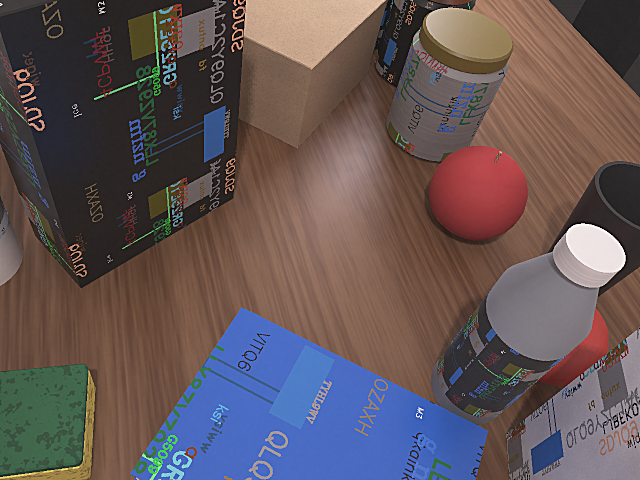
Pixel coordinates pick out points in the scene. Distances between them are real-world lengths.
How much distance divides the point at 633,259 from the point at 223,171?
0.311 meters

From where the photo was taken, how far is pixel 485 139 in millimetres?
583

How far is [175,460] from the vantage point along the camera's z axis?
32.2cm

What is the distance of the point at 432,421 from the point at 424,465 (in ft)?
0.097

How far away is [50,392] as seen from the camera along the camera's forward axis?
31.7 cm

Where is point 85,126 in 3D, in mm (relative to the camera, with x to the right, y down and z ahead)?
(-130, -63, 307)

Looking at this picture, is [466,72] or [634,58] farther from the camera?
[634,58]

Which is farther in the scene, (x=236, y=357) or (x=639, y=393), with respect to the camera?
(x=236, y=357)

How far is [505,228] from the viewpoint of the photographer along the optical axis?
1.492 feet

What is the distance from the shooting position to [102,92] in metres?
0.300

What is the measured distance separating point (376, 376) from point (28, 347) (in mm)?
232

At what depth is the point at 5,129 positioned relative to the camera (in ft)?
1.046

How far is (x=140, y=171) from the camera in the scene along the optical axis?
364 mm

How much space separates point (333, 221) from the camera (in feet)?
1.569

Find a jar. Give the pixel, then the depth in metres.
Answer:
[448, 82], 0.471 metres

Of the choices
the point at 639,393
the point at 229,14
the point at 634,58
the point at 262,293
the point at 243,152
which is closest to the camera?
the point at 639,393

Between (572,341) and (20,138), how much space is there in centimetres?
31.9

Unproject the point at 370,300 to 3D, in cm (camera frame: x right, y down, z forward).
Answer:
(4.0, 4.7, 43.4)
